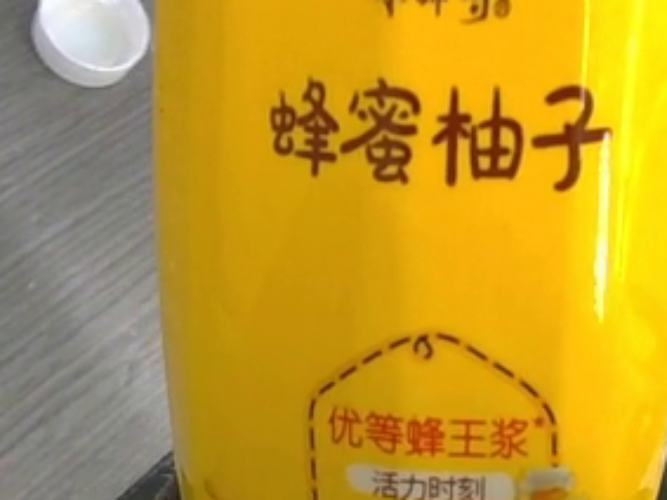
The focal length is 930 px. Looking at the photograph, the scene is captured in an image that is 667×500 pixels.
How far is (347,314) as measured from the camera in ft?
0.25

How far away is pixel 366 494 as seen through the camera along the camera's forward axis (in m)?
0.08

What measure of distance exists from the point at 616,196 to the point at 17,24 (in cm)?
25.0

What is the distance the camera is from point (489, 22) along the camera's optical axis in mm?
70

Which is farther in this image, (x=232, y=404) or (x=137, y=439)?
(x=137, y=439)

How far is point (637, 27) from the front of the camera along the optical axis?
7.1 cm

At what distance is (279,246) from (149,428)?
20.7 cm

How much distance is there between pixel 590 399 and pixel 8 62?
24.5 centimetres

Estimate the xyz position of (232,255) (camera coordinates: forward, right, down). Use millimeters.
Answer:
(81, -8, 1)

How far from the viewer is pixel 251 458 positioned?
0.08 metres

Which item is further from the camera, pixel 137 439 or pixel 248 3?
pixel 137 439

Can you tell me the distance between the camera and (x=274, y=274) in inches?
3.12

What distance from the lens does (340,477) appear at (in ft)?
0.26

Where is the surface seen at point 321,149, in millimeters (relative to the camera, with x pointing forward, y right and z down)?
(75, -1, -8)

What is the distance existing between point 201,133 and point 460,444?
0.111ft

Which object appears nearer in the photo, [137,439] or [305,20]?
[305,20]

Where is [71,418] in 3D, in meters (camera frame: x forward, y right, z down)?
(0.263, -0.072, 0.047)

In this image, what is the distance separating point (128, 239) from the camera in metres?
0.28

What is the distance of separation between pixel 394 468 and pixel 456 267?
0.02 m

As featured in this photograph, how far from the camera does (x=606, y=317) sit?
75 millimetres
